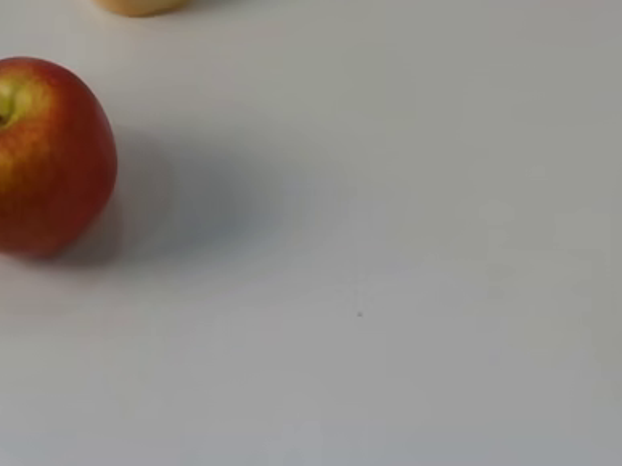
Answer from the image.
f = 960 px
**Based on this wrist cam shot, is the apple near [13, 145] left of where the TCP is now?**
Yep

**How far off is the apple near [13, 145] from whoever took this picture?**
37.7 centimeters

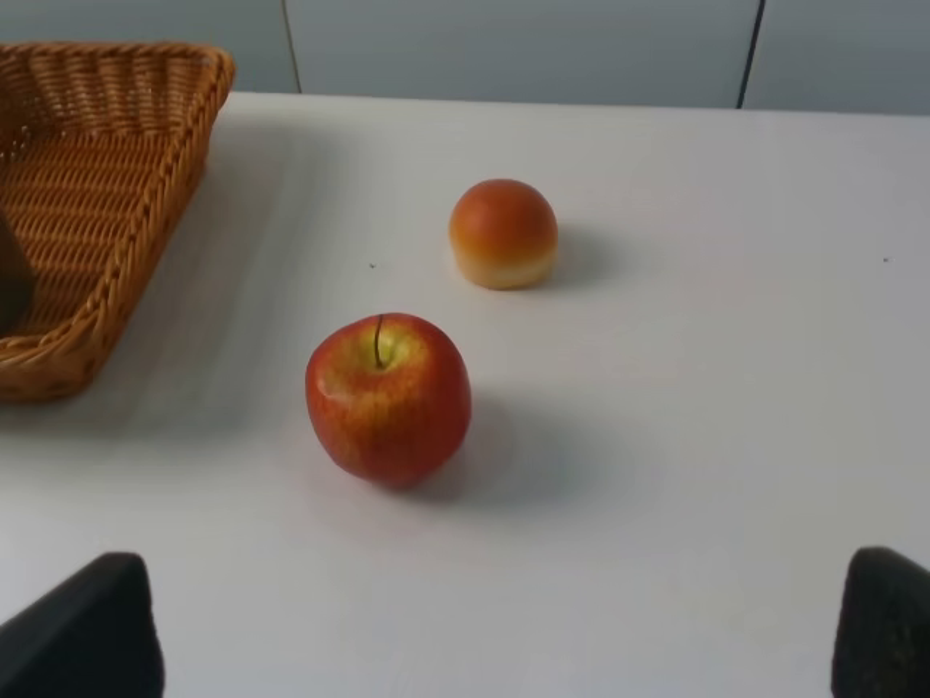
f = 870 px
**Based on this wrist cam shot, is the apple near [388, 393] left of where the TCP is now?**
Yep

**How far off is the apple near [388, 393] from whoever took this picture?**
39.1 centimeters

